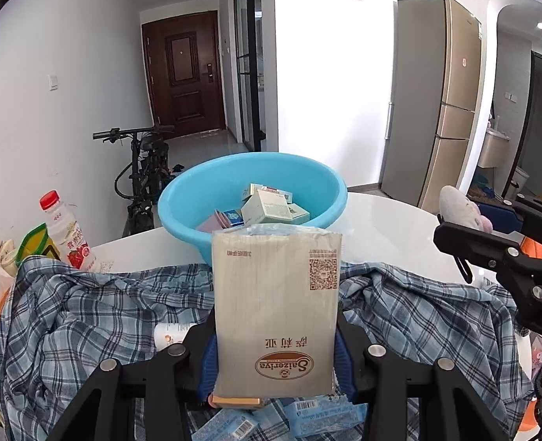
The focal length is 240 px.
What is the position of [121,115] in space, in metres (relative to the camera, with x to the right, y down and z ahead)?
(-1.460, -1.063, 1.879)

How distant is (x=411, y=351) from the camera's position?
8.87 inches

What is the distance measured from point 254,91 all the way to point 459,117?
1892mm

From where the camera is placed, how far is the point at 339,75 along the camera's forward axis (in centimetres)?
138.6

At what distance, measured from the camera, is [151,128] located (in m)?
1.17

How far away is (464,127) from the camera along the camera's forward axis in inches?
49.75

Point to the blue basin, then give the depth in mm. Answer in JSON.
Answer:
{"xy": [183, 212], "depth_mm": 407}

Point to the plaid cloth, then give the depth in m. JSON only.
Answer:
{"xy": [81, 329], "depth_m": 0.221}

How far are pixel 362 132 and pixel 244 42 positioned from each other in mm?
1668

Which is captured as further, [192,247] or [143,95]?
[143,95]

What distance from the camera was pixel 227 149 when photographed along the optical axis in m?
3.10

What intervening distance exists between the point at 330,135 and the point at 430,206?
99.1 centimetres

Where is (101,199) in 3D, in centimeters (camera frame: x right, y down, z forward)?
(-113.7, -16.6, 132.5)

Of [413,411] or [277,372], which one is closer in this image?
[277,372]

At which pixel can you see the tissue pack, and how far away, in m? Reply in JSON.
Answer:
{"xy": [275, 314], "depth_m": 0.087}

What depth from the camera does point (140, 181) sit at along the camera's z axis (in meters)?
1.25

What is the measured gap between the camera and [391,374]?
0.06 meters

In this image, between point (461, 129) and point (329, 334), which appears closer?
point (329, 334)

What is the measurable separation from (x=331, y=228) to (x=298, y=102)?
125.8 centimetres

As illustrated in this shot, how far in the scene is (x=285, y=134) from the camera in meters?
1.56
